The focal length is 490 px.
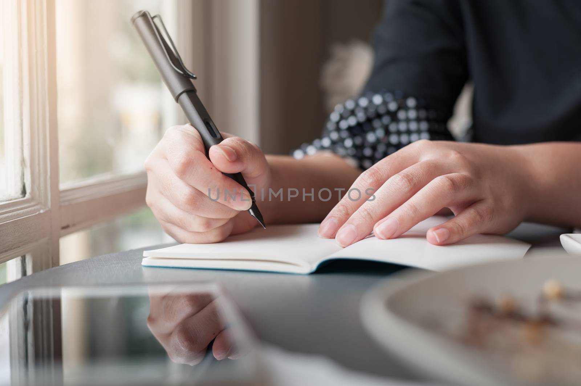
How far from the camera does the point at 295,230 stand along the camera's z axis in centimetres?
46

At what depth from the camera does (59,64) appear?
602mm

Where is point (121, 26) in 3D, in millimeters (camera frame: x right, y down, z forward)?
(-278, -274, 811)

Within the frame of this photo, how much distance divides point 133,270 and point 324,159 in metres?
0.35

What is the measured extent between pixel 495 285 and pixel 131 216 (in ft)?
2.27

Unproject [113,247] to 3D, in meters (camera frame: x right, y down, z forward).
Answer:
(-0.27, 0.08, 0.75)

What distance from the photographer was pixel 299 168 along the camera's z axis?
57 cm

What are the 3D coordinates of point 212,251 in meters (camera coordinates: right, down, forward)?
(-0.06, 0.04, 0.36)

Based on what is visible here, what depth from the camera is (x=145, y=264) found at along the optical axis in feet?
1.20

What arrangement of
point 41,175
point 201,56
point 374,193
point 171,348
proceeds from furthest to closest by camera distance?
point 201,56, point 41,175, point 374,193, point 171,348

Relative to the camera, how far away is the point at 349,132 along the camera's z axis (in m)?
0.72

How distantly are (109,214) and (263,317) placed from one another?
19.6 inches

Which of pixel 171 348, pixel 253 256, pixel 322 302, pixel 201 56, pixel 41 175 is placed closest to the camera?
pixel 171 348

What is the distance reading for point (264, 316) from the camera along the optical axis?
0.25m

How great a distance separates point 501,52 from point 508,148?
420mm

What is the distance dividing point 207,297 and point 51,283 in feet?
0.42

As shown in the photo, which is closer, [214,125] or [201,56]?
[214,125]

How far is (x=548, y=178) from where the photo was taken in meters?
0.49

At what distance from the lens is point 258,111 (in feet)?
4.01

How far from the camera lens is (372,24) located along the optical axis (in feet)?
6.47

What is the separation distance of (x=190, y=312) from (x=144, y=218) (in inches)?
26.0

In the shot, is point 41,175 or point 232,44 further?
point 232,44
